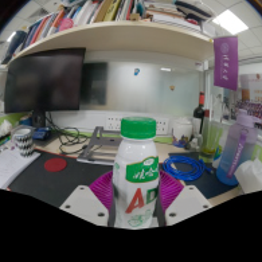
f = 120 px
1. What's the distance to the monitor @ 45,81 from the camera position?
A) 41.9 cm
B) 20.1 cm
A) 41.9 cm
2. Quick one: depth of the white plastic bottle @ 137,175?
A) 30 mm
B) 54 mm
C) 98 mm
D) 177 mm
C) 98 mm
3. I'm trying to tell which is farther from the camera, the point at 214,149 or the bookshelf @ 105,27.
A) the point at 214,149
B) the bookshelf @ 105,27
A) the point at 214,149
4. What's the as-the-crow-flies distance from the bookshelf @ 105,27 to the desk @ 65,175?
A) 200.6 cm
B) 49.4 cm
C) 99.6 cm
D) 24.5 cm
B) 49.4 cm
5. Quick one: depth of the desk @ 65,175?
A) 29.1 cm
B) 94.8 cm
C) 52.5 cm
A) 29.1 cm
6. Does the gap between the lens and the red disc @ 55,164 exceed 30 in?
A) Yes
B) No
B) No
